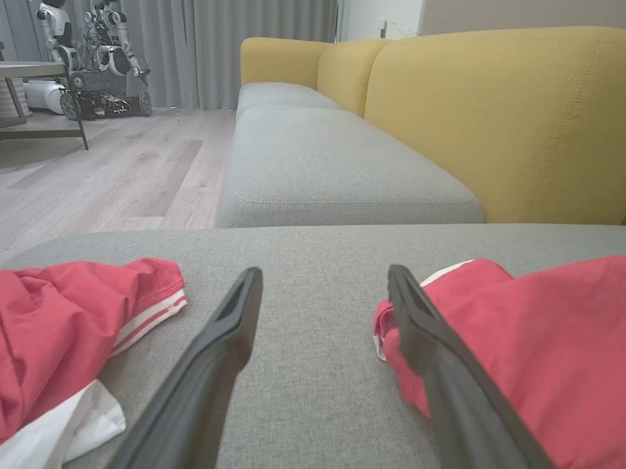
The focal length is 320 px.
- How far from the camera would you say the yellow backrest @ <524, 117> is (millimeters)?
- Roughly 627 mm from the viewpoint.
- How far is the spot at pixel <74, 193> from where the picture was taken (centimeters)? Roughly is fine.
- I'd say 137 cm.
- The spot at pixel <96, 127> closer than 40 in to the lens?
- nope
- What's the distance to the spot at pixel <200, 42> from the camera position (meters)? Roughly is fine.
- Somewhere near 3.20 m.
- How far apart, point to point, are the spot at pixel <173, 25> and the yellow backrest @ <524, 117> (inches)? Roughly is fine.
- Around 138 in.
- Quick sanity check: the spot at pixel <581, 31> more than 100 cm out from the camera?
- nope
